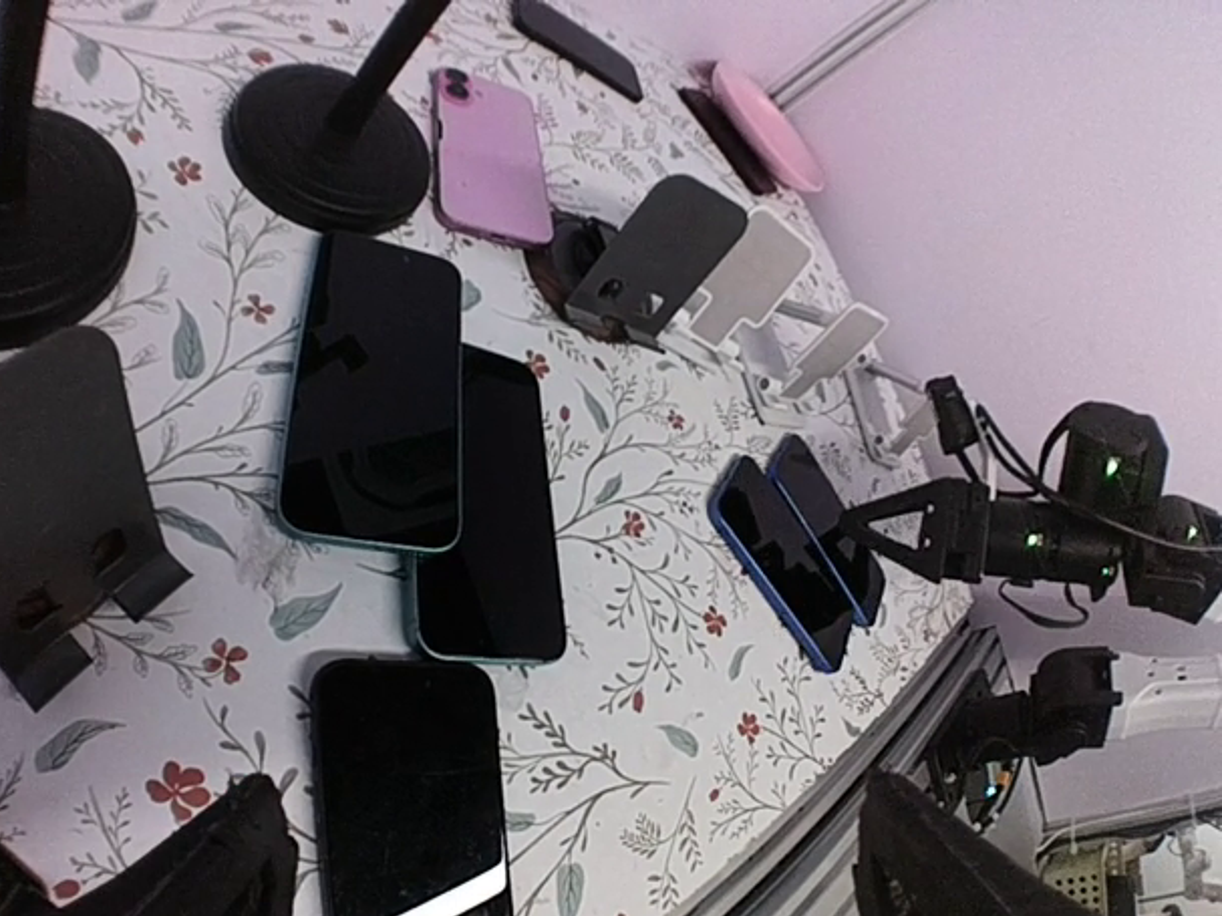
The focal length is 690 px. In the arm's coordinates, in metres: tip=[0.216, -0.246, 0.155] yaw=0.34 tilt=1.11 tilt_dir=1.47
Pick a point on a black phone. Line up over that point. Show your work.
Black phone: at (411, 816)
Spot straight below the gripper: (277, 799)
Gap right in the image ≈ 0.045 m
Gap up in the image ≈ -0.001 m
Image right, in the arm's axes = (cos(yaw), sin(yaw)) = (cos(0.34), sin(0.34)) = (0.943, 0.333)
Image up, in the arm's axes = (-sin(yaw), cos(yaw)) = (-0.333, 0.943)
Move = gap right · image right + gap up · image up = 0.045 · (0.943, 0.333) + (-0.001) · (-0.333, 0.943) = (0.043, 0.014) m
Target = tip + move = (0.216, -0.246) + (0.043, 0.014) = (0.259, -0.232) m
Distance to move = √(0.043² + 0.014²) = 0.045 m
Already lined up (within 0.02 m)? 0.045 ≥ 0.02, so no
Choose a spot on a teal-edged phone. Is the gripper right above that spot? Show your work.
Teal-edged phone: at (375, 393)
Spot straight below the gripper: (277, 799)
Gap right in the image ≈ 0.011 m
Gap up in the image ≈ 0.154 m
Image right, in the arm's axes = (cos(yaw), sin(yaw)) = (cos(0.34), sin(0.34)) = (0.943, 0.333)
Image up, in the arm's axes = (-sin(yaw), cos(yaw)) = (-0.333, 0.943)
Move = gap right · image right + gap up · image up = 0.011 · (0.943, 0.333) + 0.154 · (-0.333, 0.943) = (-0.041, 0.149) m
Target = tip + move = (0.216, -0.246) + (-0.041, 0.149) = (0.175, -0.097) m
Distance to move = √((-0.041)² + 0.149²) = 0.155 m
Lined up (within 0.02 m)? 0.155 ≥ 0.02, so no
